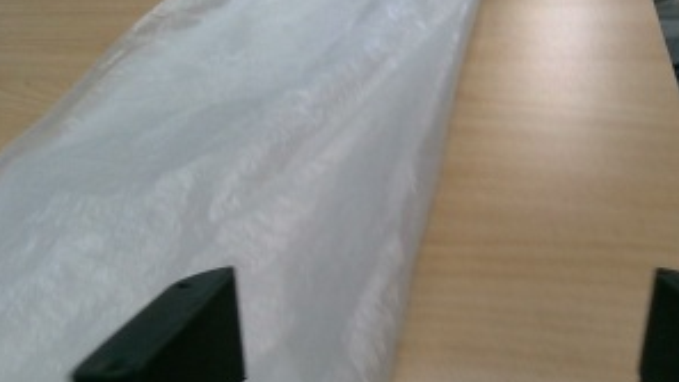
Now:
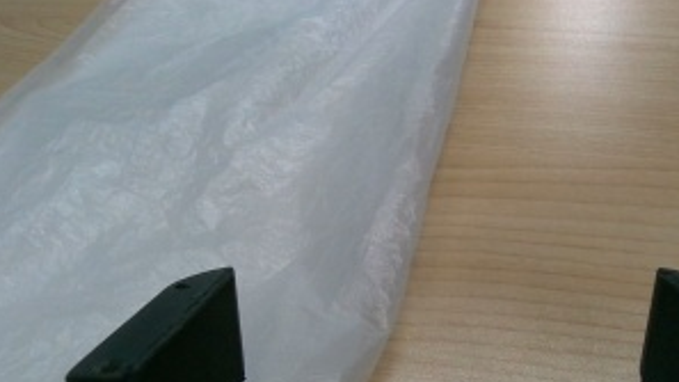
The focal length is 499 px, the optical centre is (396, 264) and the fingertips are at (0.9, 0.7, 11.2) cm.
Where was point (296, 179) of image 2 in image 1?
[280, 256]
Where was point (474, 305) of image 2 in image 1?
out of view
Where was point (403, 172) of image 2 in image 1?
[386, 255]
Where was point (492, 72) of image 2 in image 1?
[473, 145]
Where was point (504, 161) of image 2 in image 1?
[484, 237]
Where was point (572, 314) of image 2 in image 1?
out of view
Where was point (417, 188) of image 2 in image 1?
[400, 271]
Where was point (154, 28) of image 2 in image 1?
[141, 93]
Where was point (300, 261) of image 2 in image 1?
[284, 344]
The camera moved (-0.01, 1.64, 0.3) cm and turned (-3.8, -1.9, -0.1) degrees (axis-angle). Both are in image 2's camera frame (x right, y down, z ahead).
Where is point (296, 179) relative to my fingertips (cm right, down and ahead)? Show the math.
Match in image 1: (280, 256)
Lens distortion: small
With the camera's turn undone = (280, 256) rotated by (3.8, 1.9, 0.1) degrees = (297, 223)
Parallax in y = 223 − 179 = 44 px
Pixels from centre = 223 − 264 = -41 px
Depth = (focal length × move down − pixels from centre × move ahead) ÷ parallax = (499 × 1.64 − (-41) × 0.3) ÷ 44 = (818.36 − (-12.3)) ÷ 44 = 830.66 ÷ 44 = 18.9 cm
Right of the camera = (x − centre x) × depth ÷ focal length = (296 − 396) × 18.9 ÷ 499 = -3.8 cm
Down from the camera = (y − centre y) × depth ÷ focal length = (179 − 264) × 18.9 ÷ 499 = -3.2 cm
From the fingertips = (right, down, depth) − fingertips = (-3.8, -3.2, 18.9) − (0.9, 0.7, 11.2) = (-4.7, -3.9, 7.7) cm
Between the fingers? no
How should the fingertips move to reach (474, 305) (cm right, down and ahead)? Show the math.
Match in image 1: out of view, so can't triangulate
Depth ≈ 15.4 cm
Right of the camera = (x − centre x) × depth ÷ focal length = (474 − 396) × 15.4 ÷ 499 = 2.4 cm
Down from the camera = (y − centre y) × depth ÷ focal length = (305 − 264) × 15.4 ÷ 499 = 1.3 cm
From the fingertips = (right, down, depth) − fingertips = (2.4, 1.3, 15.4) − (0.9, 0.7, 11.2) = (1.5, 0.6, 4.2) cm
Between the fingers? no
